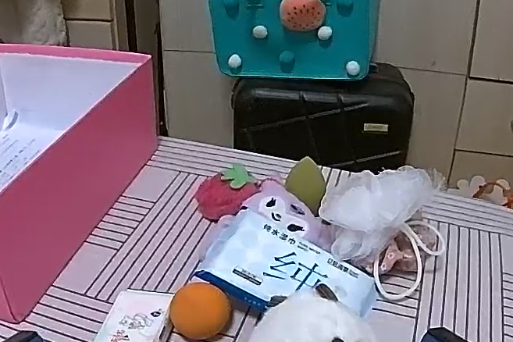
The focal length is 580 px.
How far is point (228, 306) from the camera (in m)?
0.40
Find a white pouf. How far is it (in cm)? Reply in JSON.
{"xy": [375, 203], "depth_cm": 42.1}
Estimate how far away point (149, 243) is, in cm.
49.9
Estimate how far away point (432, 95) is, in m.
1.24
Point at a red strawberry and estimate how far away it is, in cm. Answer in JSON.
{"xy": [223, 190], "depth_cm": 50.2}
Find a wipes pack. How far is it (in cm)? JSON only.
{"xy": [286, 268], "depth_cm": 42.2}
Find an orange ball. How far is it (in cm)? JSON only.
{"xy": [200, 311], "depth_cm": 39.4}
